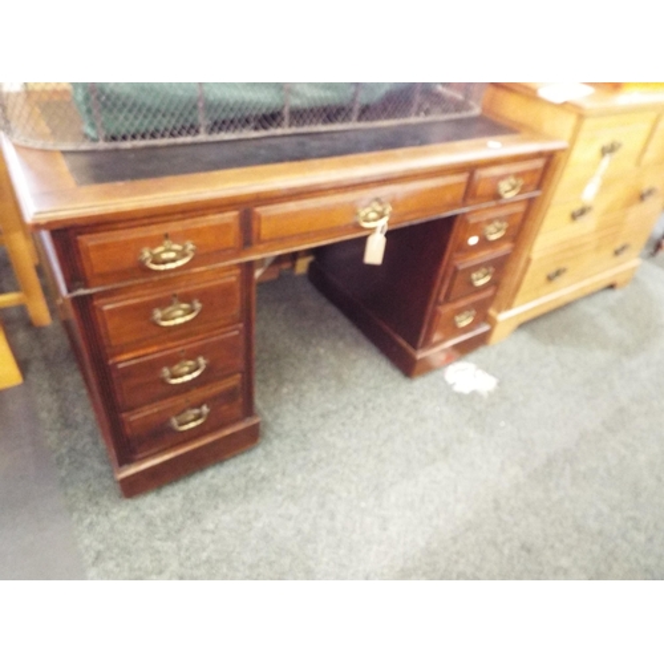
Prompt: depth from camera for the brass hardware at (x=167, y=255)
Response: Its depth is about 111.8 cm.

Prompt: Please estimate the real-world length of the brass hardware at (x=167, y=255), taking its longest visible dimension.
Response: It measures roughly 9.4 cm.

